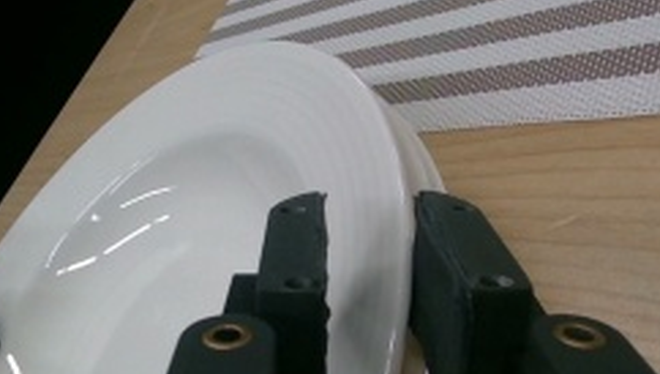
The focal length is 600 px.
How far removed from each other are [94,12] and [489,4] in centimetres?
103.7

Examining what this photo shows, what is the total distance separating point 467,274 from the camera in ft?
0.249

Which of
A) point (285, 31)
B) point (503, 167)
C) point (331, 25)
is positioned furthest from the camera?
point (285, 31)

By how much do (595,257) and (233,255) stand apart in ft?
0.361

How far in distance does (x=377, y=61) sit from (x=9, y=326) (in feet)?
0.579

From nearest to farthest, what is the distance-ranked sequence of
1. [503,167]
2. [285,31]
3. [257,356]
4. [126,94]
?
1. [257,356]
2. [503,167]
3. [285,31]
4. [126,94]

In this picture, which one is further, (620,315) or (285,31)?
(285,31)

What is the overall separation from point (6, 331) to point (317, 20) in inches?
7.71

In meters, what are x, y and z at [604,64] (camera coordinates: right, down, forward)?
(0.080, -0.036, 0.176)

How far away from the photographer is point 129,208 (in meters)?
0.223

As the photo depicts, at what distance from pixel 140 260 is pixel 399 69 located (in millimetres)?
123

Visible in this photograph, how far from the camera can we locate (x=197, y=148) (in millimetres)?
205

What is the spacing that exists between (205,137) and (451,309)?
0.459 feet

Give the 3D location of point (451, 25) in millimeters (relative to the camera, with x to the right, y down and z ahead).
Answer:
(46, -62, 230)

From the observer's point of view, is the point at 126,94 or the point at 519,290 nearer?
the point at 519,290

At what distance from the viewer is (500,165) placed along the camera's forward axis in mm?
178

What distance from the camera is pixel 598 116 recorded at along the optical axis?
0.166 metres

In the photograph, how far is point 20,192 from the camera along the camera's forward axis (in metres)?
0.440

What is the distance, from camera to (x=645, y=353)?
12.5 centimetres

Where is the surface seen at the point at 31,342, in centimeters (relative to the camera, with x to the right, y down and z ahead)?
(-11.1, 5.8, 21.6)

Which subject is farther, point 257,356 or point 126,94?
point 126,94

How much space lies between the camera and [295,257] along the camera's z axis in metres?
0.083

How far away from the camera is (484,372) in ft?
0.244
